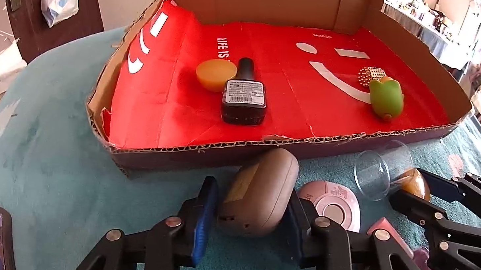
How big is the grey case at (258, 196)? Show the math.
Real size ≈ 5.0 cm
Edges: (237, 235), (285, 149)
Size in the image = √((285 − 237)² + (235 − 149)²) = 98 px
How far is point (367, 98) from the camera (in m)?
0.206
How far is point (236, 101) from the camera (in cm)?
15.0
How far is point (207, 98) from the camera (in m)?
0.178
